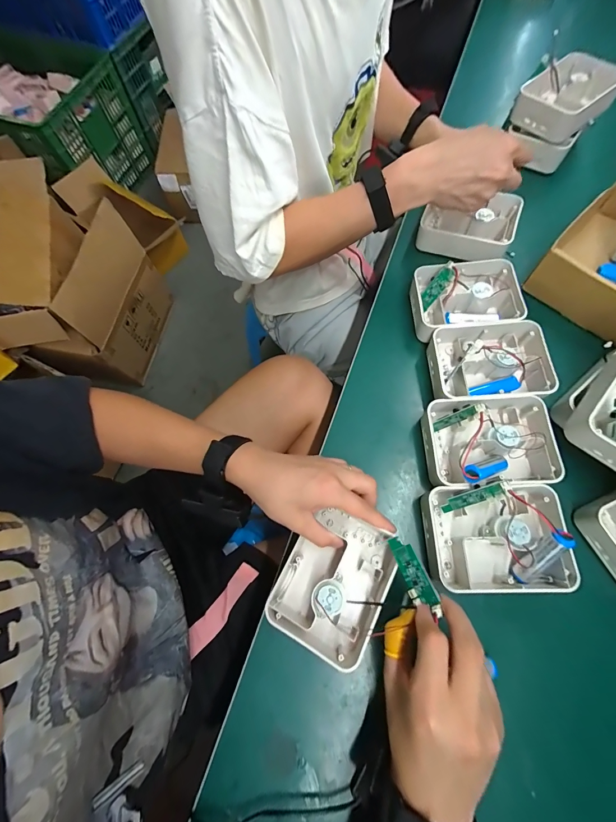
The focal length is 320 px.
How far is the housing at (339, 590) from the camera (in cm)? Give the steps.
Endpoints: (367, 523), (305, 647)
True size ≈ 14.3 cm
Size in pixels = √((367 − 305)² + (647 − 523)²) = 139 px
Depth = focal length × true size ÷ size in pixels = 320 × 14.3 ÷ 139 = 32.9 cm
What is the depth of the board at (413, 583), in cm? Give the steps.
Endpoints: (392, 537), (437, 621)
True size ≈ 8.6 cm
Size in pixels = √((437 − 392)² + (621 − 537)²) = 95 px
Depth = focal length × true size ÷ size in pixels = 320 × 8.6 ÷ 95 = 29.0 cm
